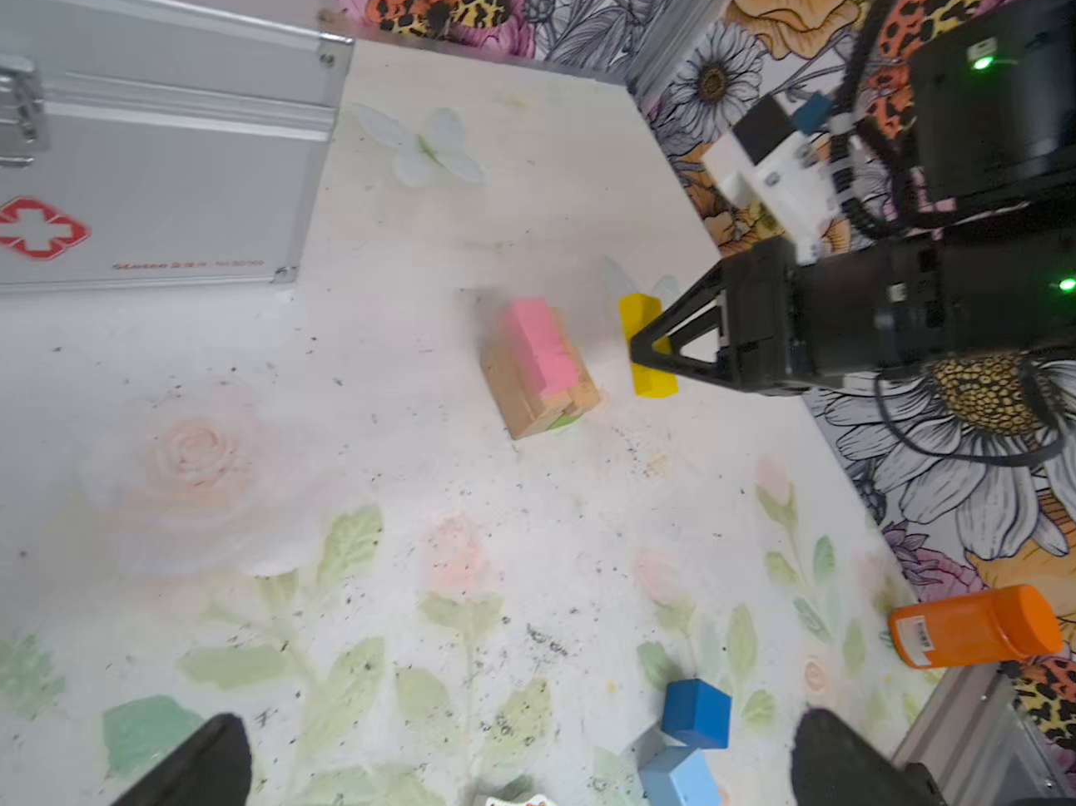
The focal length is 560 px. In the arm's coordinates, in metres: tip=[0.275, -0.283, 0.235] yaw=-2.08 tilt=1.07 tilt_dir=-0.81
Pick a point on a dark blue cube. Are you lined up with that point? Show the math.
Dark blue cube: at (697, 708)
Going straight down, the gripper lands at: (296, 773)
Offset right in the image ≈ 0.229 m
Offset up in the image ≈ 0.031 m
Image right, in the arm's axes = (cos(yaw), sin(yaw)) = (cos(-2.08), sin(-2.08)) = (-0.487, -0.873)
Image up, in the arm's axes = (-sin(yaw), cos(yaw)) = (0.873, -0.487)
Move = offset right × image right + offset up × image up = 0.229 × (-0.487, -0.873) + 0.031 × (0.873, -0.487) = (-0.084, -0.215) m
Goal = tip + move = (0.275, -0.283) + (-0.084, -0.215) = (0.191, -0.498) m
Length of the move = √((-0.084)² + (-0.215)²) = 0.231 m
Lined up (within 0.02 m)? 0.231 ≥ 0.02, so no
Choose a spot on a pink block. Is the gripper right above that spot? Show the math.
Pink block: at (547, 368)
Going straight down, the gripper lands at: (296, 773)
Offset right in the image ≈ 0.105 m
Offset up in the image ≈ 0.211 m
Image right, in the arm's axes = (cos(yaw), sin(yaw)) = (cos(-2.08), sin(-2.08)) = (-0.487, -0.873)
Image up, in the arm's axes = (-sin(yaw), cos(yaw)) = (0.873, -0.487)
Move = offset right × image right + offset up × image up = 0.105 × (-0.487, -0.873) + 0.211 × (0.873, -0.487) = (0.133, -0.194) m
Goal = tip + move = (0.275, -0.283) + (0.133, -0.194) = (0.408, -0.477) m
Length of the move = √(0.133² + (-0.194)²) = 0.235 m
Lined up (within 0.02 m)? 0.235 ≥ 0.02, so no
